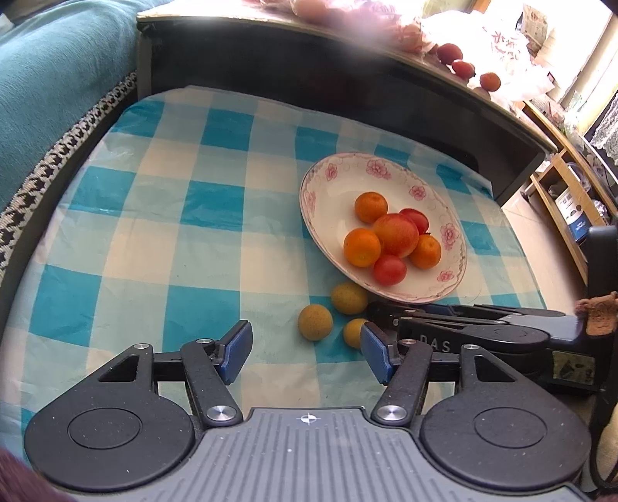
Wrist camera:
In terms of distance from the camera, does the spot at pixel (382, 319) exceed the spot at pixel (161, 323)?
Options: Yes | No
Yes
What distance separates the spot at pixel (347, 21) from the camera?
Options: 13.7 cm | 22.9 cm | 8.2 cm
22.9 cm
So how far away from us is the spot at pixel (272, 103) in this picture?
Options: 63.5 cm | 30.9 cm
30.9 cm
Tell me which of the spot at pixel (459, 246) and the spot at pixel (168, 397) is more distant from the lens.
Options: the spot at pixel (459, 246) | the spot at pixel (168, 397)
the spot at pixel (459, 246)
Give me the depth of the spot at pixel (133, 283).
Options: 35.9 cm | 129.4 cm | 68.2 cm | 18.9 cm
18.9 cm
